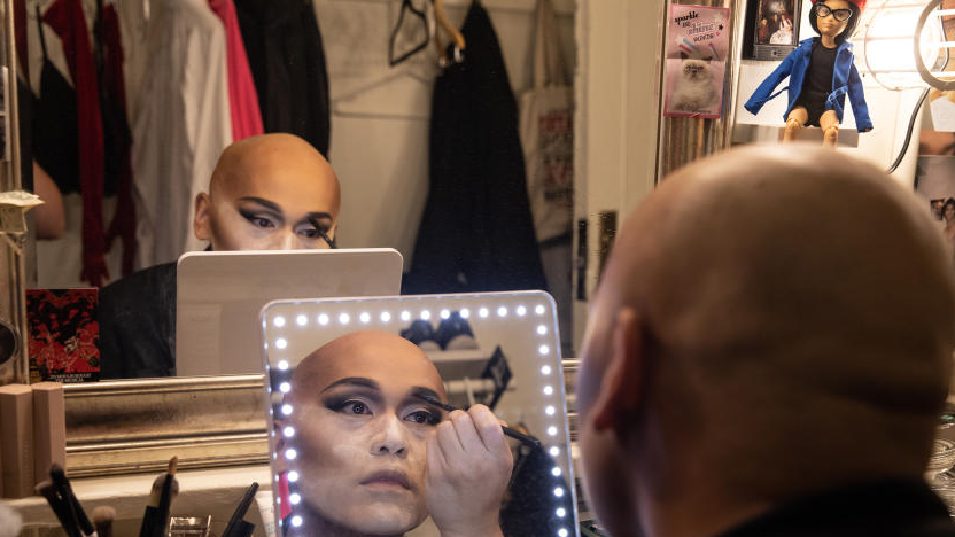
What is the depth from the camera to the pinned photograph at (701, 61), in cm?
134.8
